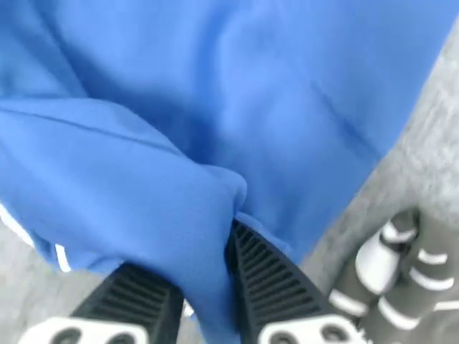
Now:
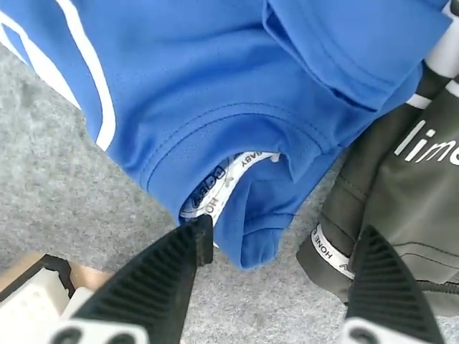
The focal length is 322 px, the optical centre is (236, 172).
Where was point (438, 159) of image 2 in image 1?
out of view
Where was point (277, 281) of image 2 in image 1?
out of view
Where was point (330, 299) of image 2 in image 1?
out of view
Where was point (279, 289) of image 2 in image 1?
out of view
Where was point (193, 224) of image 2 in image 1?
on the gripper
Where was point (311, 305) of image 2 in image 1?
out of view
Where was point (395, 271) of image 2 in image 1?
on the gripper
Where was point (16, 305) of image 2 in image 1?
out of view
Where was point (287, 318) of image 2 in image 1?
out of view
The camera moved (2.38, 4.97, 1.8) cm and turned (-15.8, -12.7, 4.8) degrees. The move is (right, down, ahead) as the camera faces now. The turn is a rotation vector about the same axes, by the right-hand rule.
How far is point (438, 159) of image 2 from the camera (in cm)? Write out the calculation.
In image 1: out of view, so can't triangulate
Estimated depth ≈ 15.6 cm
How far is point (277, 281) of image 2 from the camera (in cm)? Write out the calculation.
In image 1: out of view, so can't triangulate
Estimated depth ≈ 20.7 cm
